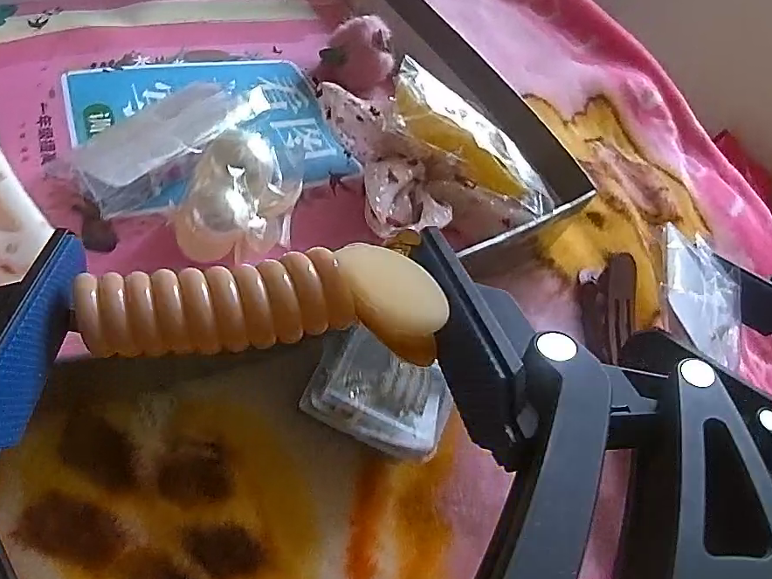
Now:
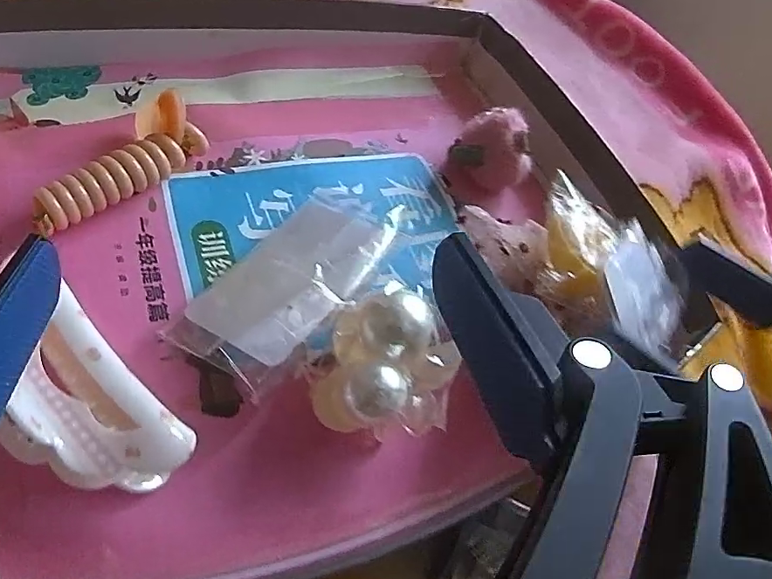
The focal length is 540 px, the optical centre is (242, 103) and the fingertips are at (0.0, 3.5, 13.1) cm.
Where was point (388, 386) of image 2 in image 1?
[231, 205]
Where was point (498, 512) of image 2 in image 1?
[349, 340]
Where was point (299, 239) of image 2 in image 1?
[167, 110]
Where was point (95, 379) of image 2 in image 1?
out of view
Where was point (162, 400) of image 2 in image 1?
[43, 213]
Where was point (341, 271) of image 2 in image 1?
[199, 128]
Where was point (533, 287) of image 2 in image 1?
[384, 147]
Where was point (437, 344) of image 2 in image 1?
[280, 181]
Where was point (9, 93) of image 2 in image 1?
out of view
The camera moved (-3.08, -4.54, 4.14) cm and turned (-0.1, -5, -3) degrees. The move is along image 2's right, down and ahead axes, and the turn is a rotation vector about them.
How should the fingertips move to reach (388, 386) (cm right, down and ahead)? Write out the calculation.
Same point in image 1: (231, 205)
Lens distortion: too large to triangulate
Depth: about 12.7 cm
Right of the camera: about 3.9 cm
Down from the camera: about 7.6 cm
From the fingertips = (right, down, depth) - fingertips = (3.9, 7.6, 12.7) - (0.0, 3.5, 13.1) = (3.9, 4.1, -0.4) cm
Would closing now pinch that exact spot? no
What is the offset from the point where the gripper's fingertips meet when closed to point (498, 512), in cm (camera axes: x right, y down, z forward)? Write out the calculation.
Same point in image 1: (349, 340)
Lens distortion: too large to triangulate
Depth: about 10.5 cm
Right of the camera: about 7.2 cm
Down from the camera: about 11.4 cm
From the fingertips = (right, down, depth) - fingertips = (7.2, 11.4, 10.5) - (0.0, 3.5, 13.1) = (7.2, 7.9, -2.6) cm
Would closing now pinch that exact spot? no
